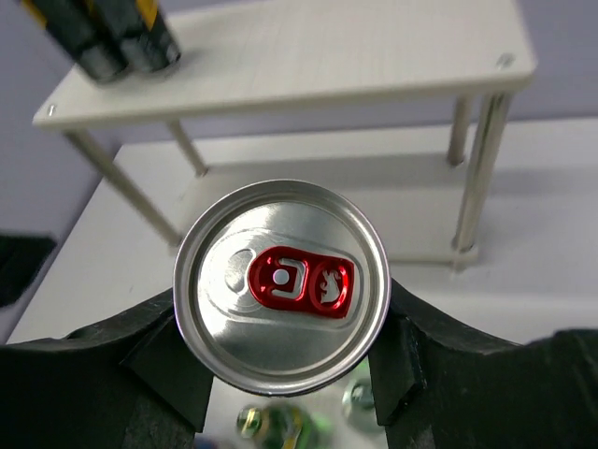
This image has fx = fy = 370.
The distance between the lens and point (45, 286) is 72.7 cm.
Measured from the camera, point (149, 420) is 7.8 cm away.
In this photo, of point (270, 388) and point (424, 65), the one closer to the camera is point (270, 388).
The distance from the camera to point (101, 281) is 70.2 cm.
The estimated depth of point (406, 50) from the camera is 32.4 cm.
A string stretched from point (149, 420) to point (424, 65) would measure 31.7 cm.
